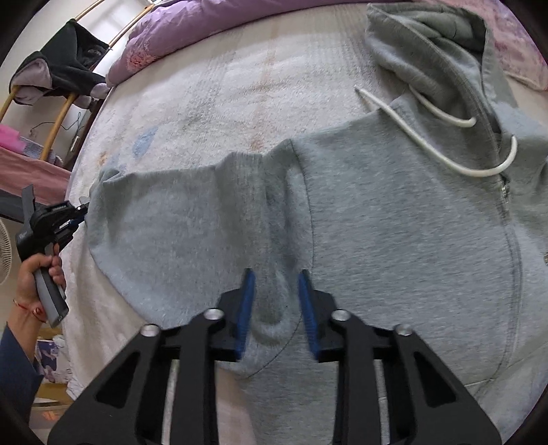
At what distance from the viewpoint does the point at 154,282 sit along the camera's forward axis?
0.643 feet

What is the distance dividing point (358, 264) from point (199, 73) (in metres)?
0.356

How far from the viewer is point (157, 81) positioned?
316 mm

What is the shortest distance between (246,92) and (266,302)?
0.232 metres

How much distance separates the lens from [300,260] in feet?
0.513

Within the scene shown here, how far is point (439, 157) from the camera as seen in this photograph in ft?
0.427

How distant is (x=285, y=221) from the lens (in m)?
0.164

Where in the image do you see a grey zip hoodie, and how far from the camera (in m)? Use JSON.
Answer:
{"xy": [394, 223], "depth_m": 0.145}

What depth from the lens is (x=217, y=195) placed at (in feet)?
0.612

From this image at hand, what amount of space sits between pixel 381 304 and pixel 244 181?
0.143m

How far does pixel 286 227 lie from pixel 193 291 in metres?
0.104

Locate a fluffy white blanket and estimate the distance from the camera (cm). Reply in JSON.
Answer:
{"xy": [223, 86], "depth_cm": 23.8}

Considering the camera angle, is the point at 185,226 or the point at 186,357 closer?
the point at 186,357

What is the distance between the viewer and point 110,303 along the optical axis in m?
0.236

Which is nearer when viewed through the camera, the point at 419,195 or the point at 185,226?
the point at 419,195

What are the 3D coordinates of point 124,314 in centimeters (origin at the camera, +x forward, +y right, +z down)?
(22.1, -21.0, 12.8)

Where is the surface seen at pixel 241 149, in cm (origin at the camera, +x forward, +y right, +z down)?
(20.2, -3.2, -7.4)

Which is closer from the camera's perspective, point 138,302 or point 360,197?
point 360,197

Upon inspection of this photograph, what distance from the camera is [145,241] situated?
0.209 metres
